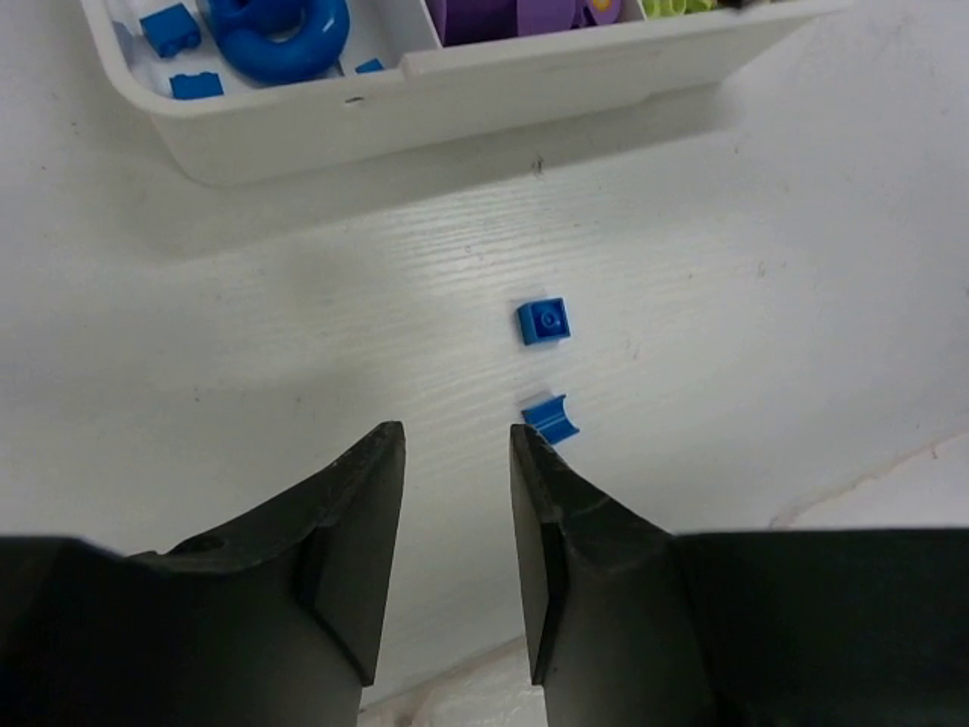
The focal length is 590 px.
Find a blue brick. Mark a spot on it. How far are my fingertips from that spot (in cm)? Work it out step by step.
Where the fingertips would meet: at (464, 436), depth ≈ 14.9 cm
Blue brick: at (542, 318), depth ≈ 22.6 cm
Forward = object depth - fingertip depth = 22.6 - 14.9 = 7.7 cm
Right of the fingertips ≈ 2.7 cm
Down from the fingertips ≈ -3.7 cm
Total distance = √(forward² + right² + down²) = √(7.7² + 2.7² + (-3.7)²) = 9.0 cm
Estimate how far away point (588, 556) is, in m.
0.067
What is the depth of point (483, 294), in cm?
22.8
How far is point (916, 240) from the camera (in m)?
0.319
